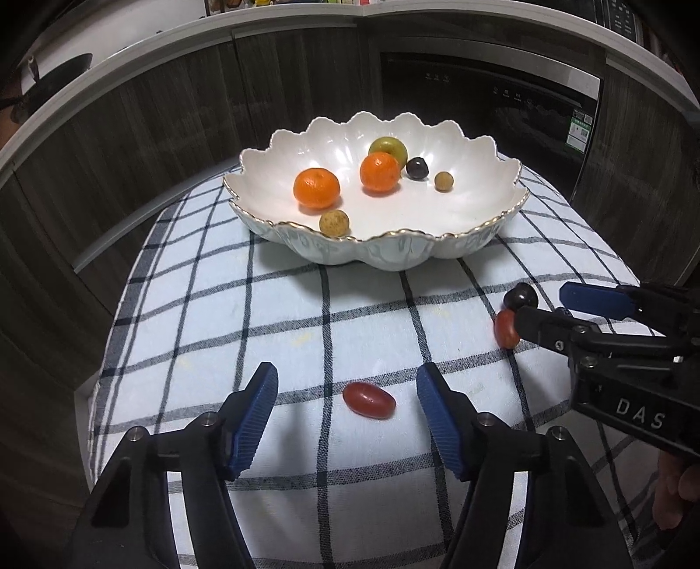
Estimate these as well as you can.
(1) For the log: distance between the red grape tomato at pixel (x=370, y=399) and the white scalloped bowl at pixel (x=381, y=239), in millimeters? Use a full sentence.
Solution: The vector from the red grape tomato at pixel (x=370, y=399) to the white scalloped bowl at pixel (x=381, y=239) has a length of 85 mm.
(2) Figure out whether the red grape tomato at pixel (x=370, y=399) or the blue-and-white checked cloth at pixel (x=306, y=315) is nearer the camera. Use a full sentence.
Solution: Of the blue-and-white checked cloth at pixel (x=306, y=315) and the red grape tomato at pixel (x=370, y=399), the camera is closer to the red grape tomato.
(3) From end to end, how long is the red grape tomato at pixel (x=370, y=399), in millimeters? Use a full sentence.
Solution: In real life, the red grape tomato at pixel (x=370, y=399) is about 30 mm long.
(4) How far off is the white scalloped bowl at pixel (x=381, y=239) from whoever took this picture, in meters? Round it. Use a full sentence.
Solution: The white scalloped bowl at pixel (x=381, y=239) sits 0.14 m from the camera.
